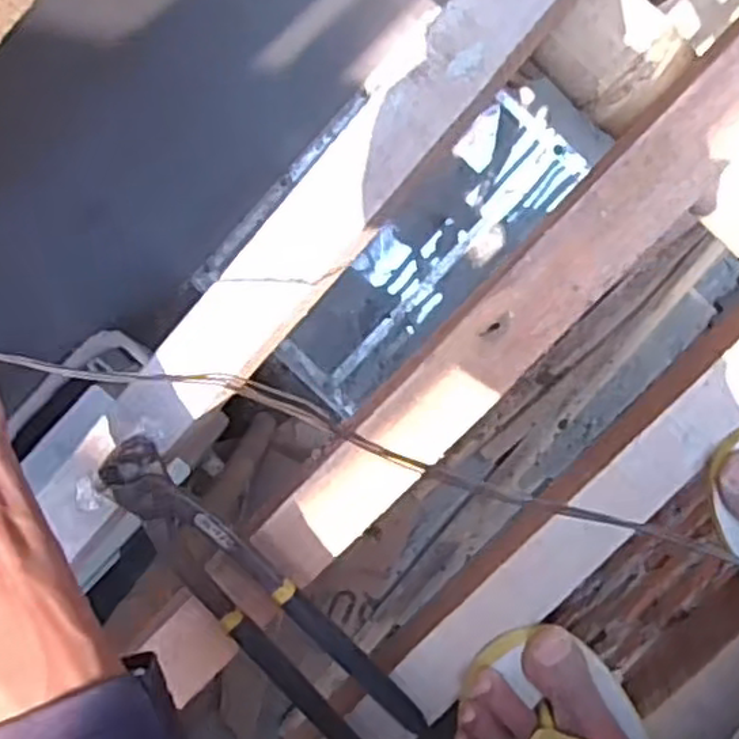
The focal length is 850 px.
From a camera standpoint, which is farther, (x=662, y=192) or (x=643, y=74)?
(x=643, y=74)

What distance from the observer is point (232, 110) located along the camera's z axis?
152.7 cm

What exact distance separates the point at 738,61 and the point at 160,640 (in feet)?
1.39

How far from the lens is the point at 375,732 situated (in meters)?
0.48

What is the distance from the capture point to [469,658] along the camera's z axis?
0.47 meters

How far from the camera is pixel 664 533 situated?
44.8cm

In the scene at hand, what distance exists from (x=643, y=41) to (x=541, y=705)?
0.36 metres

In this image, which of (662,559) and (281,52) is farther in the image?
(281,52)

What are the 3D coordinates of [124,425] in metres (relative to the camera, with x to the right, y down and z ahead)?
(-0.124, 0.028, 0.435)

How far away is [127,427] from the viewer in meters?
0.43

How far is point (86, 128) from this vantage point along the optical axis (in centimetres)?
129.5

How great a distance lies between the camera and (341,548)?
1.514ft

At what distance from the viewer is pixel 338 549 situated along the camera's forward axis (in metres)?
0.46

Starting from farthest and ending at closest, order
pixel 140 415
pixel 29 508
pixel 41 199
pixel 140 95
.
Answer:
pixel 140 95
pixel 41 199
pixel 140 415
pixel 29 508

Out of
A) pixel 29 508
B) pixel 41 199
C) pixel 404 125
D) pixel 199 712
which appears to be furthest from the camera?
pixel 41 199

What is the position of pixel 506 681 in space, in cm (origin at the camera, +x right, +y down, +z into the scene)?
(7.1, 16.3, 44.8)

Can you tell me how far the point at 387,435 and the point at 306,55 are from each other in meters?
1.30

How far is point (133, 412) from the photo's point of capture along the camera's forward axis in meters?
0.43

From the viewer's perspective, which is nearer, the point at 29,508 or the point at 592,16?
the point at 29,508

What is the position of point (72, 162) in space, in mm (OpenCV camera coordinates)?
(-449, -314, 1285)

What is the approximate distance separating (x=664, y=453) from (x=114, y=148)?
45.10 inches

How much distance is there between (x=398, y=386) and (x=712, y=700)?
0.24m

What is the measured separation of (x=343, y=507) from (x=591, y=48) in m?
0.29
